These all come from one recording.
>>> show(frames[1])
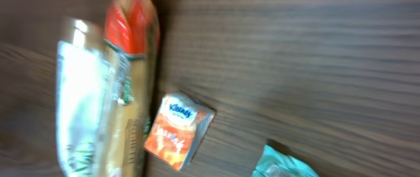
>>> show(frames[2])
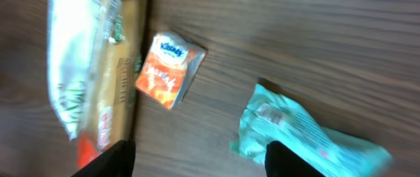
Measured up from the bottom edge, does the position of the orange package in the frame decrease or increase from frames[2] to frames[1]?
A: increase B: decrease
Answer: B
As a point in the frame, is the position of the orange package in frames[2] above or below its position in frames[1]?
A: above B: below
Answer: A
